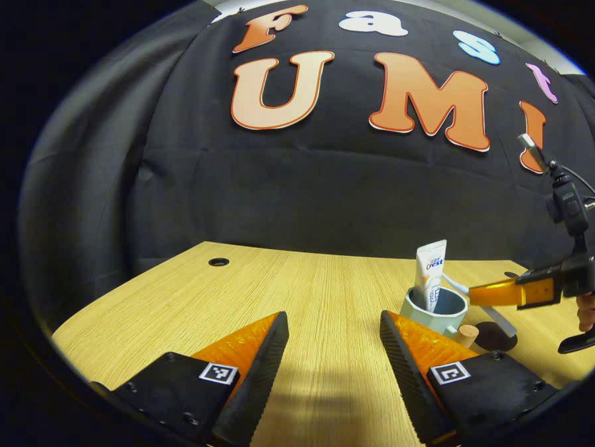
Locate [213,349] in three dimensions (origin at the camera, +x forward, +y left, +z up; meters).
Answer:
(0.090, 0.049, -0.075)

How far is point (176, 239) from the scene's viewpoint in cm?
67.3

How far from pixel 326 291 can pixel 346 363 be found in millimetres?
199

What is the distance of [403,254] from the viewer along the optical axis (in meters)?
0.553

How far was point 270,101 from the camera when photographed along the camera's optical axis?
1.683 feet

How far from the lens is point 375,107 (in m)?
0.457

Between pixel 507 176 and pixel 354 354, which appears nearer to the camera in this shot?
pixel 354 354

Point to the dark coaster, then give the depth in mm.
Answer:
(493, 335), 180 mm

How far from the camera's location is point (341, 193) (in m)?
0.546

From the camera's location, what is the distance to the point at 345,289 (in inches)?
15.82

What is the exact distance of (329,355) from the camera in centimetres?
21.8

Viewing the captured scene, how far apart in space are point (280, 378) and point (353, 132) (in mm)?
586

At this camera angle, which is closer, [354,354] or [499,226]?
[354,354]

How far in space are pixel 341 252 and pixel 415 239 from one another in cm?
22.1

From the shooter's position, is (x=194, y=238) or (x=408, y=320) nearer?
(x=408, y=320)

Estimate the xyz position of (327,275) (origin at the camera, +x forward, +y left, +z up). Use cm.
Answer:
(46.8, -6.6, -13.6)

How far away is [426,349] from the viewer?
0.076 meters

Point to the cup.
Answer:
[434,307]

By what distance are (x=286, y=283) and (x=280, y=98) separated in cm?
54.6
